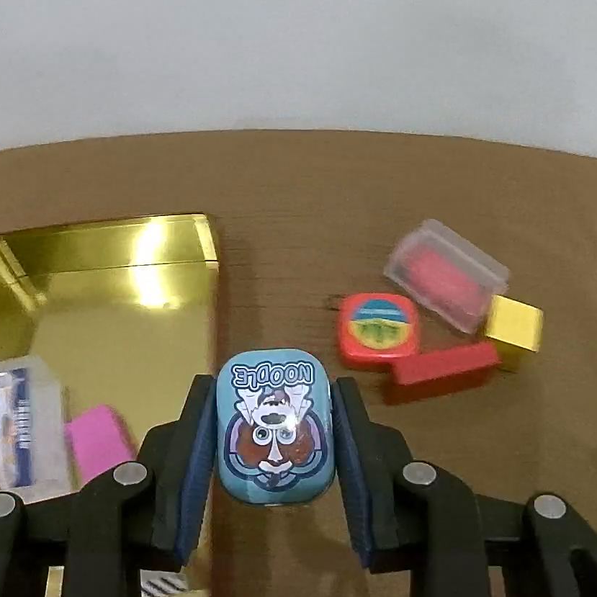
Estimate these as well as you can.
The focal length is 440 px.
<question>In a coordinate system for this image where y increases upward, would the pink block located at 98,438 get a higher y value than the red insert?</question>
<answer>No</answer>
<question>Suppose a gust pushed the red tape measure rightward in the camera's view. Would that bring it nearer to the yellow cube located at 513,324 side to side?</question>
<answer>Yes</answer>
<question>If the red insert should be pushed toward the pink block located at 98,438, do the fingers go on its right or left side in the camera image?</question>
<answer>Right</answer>
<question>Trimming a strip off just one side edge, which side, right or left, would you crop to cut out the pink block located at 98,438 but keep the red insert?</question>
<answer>Left</answer>
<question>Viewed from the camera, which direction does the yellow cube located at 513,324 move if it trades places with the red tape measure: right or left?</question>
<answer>Left</answer>
